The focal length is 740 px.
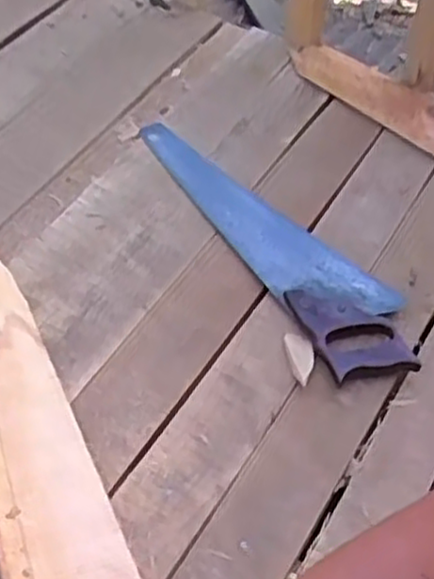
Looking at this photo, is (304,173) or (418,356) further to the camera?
(304,173)

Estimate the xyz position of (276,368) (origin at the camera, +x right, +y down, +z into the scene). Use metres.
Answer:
(0.064, 0.085, 0.792)

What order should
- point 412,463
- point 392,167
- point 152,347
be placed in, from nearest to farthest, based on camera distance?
point 412,463 < point 152,347 < point 392,167

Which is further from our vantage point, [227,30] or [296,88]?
[227,30]

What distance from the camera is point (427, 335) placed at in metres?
0.826

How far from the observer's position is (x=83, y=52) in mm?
1179

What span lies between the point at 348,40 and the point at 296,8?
41.09 inches

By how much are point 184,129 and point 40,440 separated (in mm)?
530

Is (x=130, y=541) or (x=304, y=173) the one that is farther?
(x=304, y=173)

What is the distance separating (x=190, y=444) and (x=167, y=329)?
0.488ft

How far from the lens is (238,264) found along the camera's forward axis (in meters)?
0.897

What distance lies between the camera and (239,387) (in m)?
0.787

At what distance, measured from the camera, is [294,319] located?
32.39 inches

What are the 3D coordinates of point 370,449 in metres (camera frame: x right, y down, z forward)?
(0.157, 0.164, 0.742)

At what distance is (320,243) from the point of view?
903mm

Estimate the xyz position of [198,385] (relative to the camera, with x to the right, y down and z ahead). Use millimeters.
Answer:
(-20, 103, 792)

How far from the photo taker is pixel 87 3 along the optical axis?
4.096 feet

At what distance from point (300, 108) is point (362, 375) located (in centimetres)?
43.7

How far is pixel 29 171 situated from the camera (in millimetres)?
1017

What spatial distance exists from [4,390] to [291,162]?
0.491 m

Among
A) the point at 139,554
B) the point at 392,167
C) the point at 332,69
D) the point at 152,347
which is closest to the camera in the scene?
the point at 139,554

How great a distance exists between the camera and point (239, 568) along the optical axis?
26.05 inches

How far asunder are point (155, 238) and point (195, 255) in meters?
0.056
